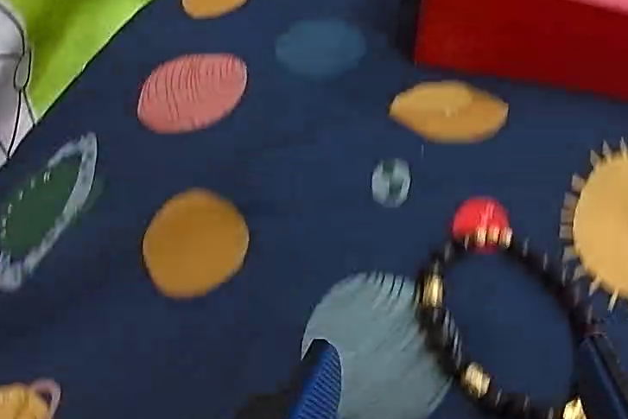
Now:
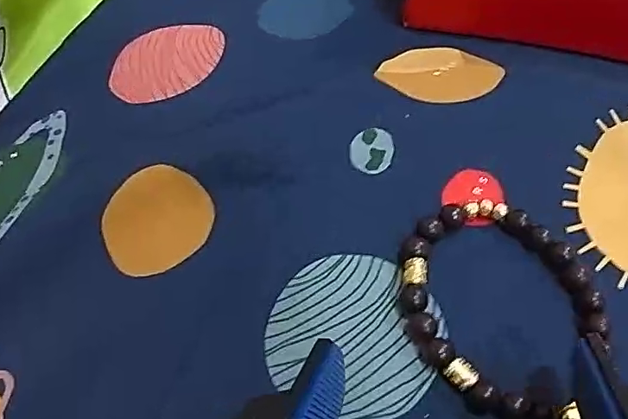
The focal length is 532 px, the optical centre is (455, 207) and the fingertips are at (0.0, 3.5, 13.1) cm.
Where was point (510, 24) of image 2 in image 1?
[513, 65]
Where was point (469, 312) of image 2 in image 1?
[481, 327]
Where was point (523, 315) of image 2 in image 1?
[528, 330]
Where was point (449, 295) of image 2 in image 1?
[463, 313]
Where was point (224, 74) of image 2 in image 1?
[248, 106]
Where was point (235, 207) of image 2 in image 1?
[267, 232]
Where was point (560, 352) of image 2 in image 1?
[561, 362]
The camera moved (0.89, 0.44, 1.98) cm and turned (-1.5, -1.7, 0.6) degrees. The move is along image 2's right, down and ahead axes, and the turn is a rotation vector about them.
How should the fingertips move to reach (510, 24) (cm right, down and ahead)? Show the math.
Same point in image 1: (513, 65)
Lens distortion: too large to triangulate
Depth ≈ 20.4 cm
Right of the camera ≈ 2.2 cm
Down from the camera ≈ -7.3 cm
From the fingertips = (right, down, depth) − fingertips = (2.2, -7.3, 20.4) − (0.0, 3.5, 13.1) = (2.2, -10.8, 7.3) cm
If I closed now, would that point be between the fingertips? no
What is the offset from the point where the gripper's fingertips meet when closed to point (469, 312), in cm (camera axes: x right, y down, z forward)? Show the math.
Same point in image 1: (481, 327)
Lens distortion: small
Without the rotation = (481, 327) rotated by (1.5, 1.7, -0.6) degrees = (498, 312)
Shift in x = 498 − 469 = 29 px
Pixels from centre = 498 − 455 = 43 px
Depth = (focal length × move right − pixels from centre × move ahead) / shift = (532 × 0.89 − 43 × 1.98) / 29 = (473.48 − 85.14) / 29 = 388.34 / 29 = 13.4 cm
Right of the camera = (x − centre x) × depth / focal length = (469 − 455) × 13.4 / 532 = 0.4 cm
Down from the camera = (y − centre y) × depth / focal length = (312 − 207) × 13.4 / 532 = 2.6 cm
From the fingertips = (right, down, depth) − fingertips = (0.4, 2.6, 13.4) − (0.0, 3.5, 13.1) = (0.4, -0.9, 0.3) cm
If I closed now, would that point be between the fingertips? maybe
